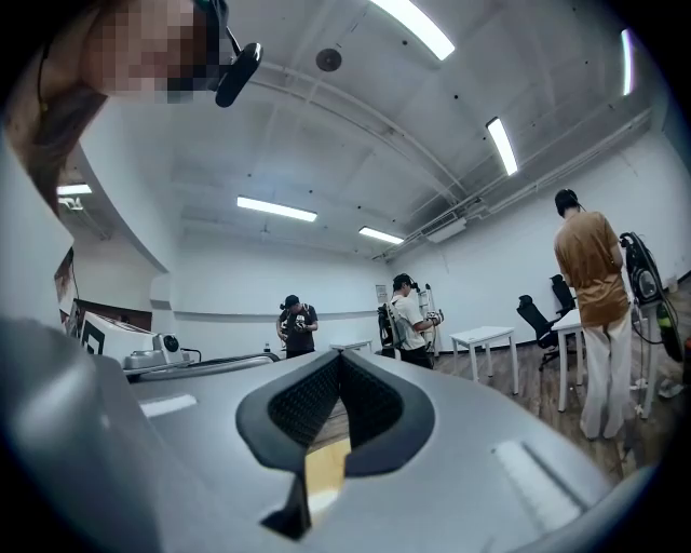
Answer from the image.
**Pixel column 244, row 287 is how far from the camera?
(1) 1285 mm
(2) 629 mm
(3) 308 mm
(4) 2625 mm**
(4)

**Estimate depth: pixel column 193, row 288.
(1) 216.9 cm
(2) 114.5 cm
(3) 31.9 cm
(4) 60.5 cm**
(1)

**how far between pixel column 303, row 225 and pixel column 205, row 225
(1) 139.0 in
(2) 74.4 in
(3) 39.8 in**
(2)

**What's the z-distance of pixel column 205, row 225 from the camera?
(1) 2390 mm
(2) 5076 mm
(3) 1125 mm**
(1)

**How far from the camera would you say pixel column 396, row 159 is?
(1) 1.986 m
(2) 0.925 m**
(1)

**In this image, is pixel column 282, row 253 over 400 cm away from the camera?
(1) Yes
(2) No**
(2)

